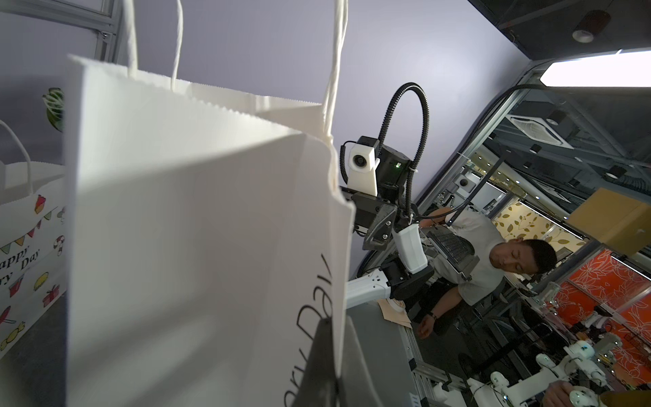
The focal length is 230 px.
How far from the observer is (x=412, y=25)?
61.7 centimetres

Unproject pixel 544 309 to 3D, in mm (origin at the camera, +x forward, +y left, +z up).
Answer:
(2332, -2212, -1041)

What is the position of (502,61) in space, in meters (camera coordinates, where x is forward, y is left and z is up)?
(0.650, -0.498, 0.372)

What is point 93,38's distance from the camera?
0.576 m

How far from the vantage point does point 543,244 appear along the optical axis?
118.5cm

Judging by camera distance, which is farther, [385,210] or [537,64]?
[537,64]

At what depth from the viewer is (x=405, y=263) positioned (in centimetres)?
55.9

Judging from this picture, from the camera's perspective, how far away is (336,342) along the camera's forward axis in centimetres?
7.1

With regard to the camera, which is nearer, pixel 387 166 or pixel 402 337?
pixel 387 166

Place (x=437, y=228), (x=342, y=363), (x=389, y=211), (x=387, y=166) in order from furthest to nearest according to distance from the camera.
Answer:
(x=437, y=228)
(x=387, y=166)
(x=389, y=211)
(x=342, y=363)

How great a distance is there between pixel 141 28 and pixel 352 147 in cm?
70.9

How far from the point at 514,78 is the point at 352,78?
472 mm

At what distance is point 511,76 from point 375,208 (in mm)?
680

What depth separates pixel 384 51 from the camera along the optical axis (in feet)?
2.094

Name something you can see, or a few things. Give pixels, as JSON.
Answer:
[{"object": "bag", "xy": [194, 229]}]

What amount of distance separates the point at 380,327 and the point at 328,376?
3.048ft

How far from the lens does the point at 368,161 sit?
0.299m

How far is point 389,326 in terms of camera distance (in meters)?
0.902
